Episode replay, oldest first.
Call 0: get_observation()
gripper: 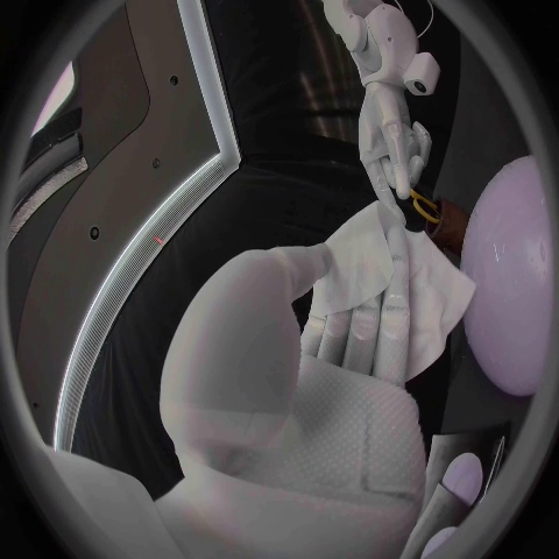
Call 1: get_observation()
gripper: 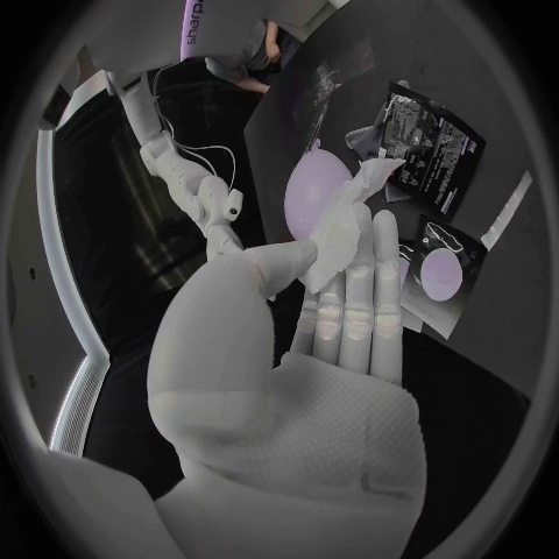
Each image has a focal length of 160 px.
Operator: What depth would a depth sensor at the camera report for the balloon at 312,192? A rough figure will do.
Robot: about 25 cm
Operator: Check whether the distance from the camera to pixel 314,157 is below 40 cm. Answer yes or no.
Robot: yes
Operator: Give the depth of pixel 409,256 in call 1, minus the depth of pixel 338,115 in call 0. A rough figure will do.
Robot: -50 cm
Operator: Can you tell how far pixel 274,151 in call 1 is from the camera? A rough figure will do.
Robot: about 51 cm
